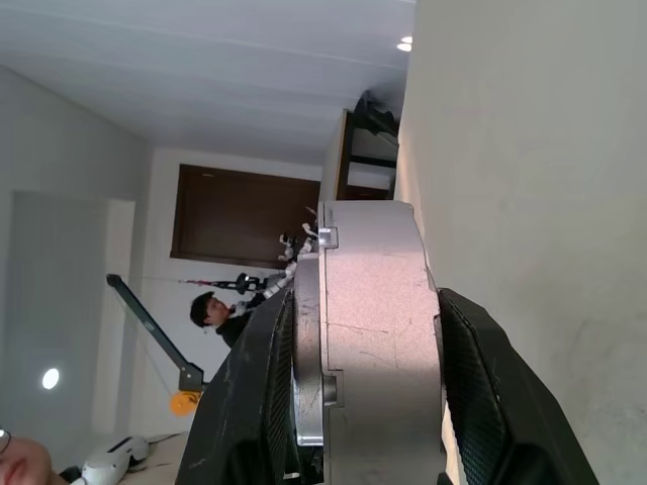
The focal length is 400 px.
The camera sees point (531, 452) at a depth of 2.4 in.
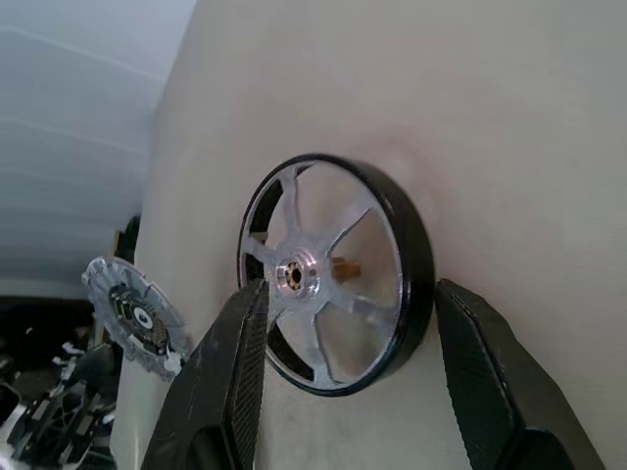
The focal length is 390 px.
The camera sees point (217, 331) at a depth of 3.0 in.
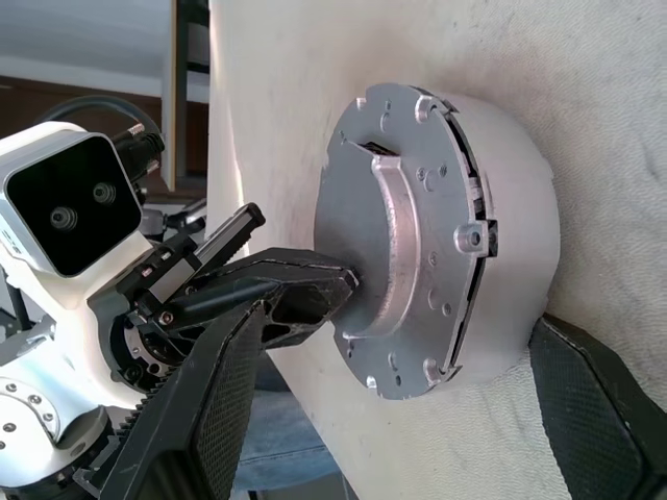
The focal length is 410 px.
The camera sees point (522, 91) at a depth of 4.1 in.
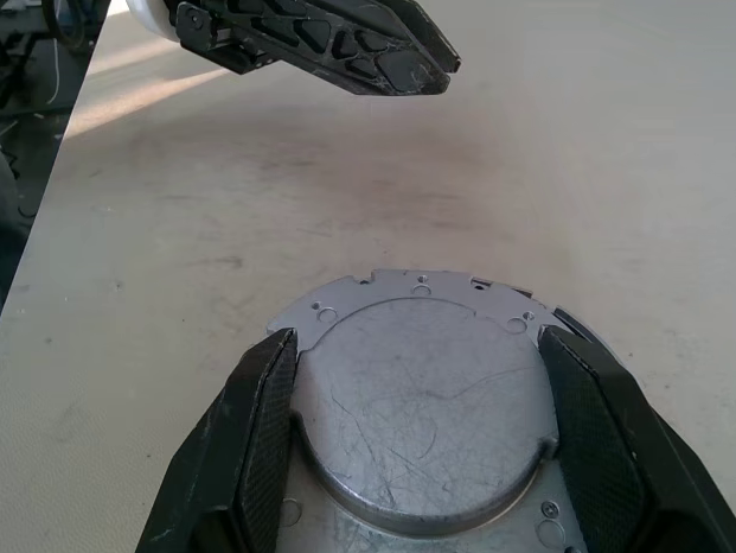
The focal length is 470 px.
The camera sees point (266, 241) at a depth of 7.1 in.
